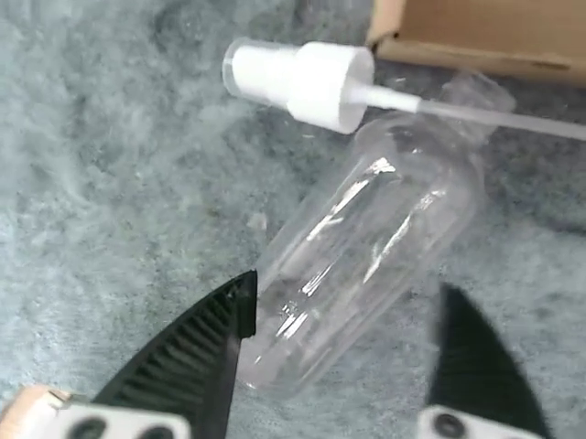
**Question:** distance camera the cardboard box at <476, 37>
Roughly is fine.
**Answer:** 14 cm from the camera.

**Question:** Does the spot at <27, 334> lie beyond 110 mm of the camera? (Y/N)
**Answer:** Y

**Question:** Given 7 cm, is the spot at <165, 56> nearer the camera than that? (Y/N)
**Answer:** N

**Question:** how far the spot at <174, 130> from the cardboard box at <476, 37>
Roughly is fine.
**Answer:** Around 11 cm, point to point.

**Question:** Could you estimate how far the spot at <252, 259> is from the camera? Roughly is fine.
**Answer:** 17 cm, roughly.

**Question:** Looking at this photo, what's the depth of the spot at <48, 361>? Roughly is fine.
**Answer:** The spot at <48, 361> sits about 20 cm away.

